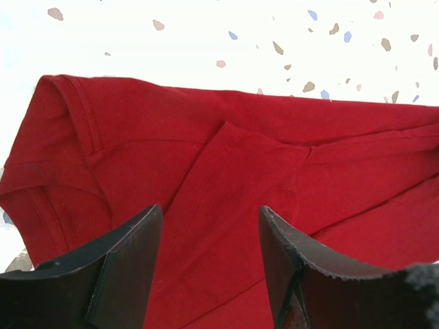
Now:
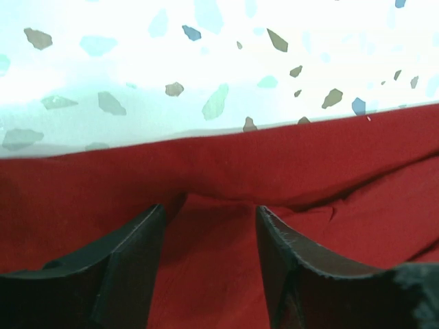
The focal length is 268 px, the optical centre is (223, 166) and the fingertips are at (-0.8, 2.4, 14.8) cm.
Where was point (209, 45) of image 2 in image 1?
[240, 44]
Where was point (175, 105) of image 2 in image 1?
[220, 72]
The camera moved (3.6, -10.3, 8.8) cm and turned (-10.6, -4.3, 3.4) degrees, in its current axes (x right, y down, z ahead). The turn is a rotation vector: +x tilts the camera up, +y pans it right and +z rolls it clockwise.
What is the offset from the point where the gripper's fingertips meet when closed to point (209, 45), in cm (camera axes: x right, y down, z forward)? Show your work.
Same point in image 1: (240, 44)
Lens distortion: small
With the camera's turn undone = (240, 44) rotated by (10.6, 4.3, -3.4) degrees = (254, -25)
Shift in y = -25 - 45 = -70 px
Pixels from centre = -25 - 166 = -191 px
Depth = (focal length * move down - pixels from centre * move ahead) / shift = (268 * (-10.3) - (-191) * 8.8) / (-70) = (-2760.4 - (-1680.8)) / (-70) = -1079.6 / (-70) = 15.4 cm
Right of the camera = (x - centre x) * depth / focal length = (209 - 223) * 15.4 / 268 = -0.8 cm
Down from the camera = (y - centre y) * depth / focal length = (45 - 166) * 15.4 / 268 = -7.0 cm
Offset = (right, down, depth) - fingertips = (-0.8, -7.0, 15.4) - (-0.8, 2.4, 14.8) = (0.0, -9.4, 0.6) cm
Would the fingertips close on that exact spot? no
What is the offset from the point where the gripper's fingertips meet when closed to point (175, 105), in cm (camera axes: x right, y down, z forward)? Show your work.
Same point in image 1: (220, 72)
Lens distortion: small
With the camera's turn undone = (220, 72) rotated by (10.6, 4.3, -3.4) degrees = (233, 11)
Shift in y = 11 - 105 = -94 px
Pixels from centre = 11 - 166 = -155 px
Depth = (focal length * move down - pixels from centre * move ahead) / shift = (268 * (-10.3) - (-155) * 8.8) / (-94) = (-2760.4 - (-1364)) / (-94) = -1396.4 / (-94) = 14.9 cm
Right of the camera = (x - centre x) * depth / focal length = (175 - 223) * 14.9 / 268 = -2.7 cm
Down from the camera = (y - centre y) * depth / focal length = (105 - 166) * 14.9 / 268 = -3.4 cm
Offset = (right, down, depth) - fingertips = (-2.7, -3.4, 14.9) - (-0.8, 2.4, 14.8) = (-1.9, -5.8, 0.1) cm
Would the fingertips close on that exact spot? no
